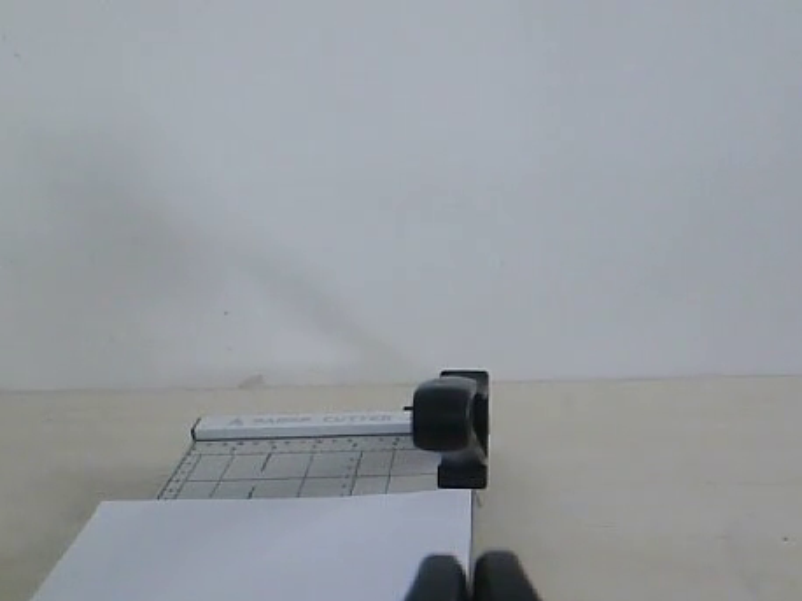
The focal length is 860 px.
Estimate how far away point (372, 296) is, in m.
0.674
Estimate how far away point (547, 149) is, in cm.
61.5
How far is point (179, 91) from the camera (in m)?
0.613
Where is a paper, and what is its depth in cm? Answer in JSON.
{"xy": [330, 559], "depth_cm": 43.2}
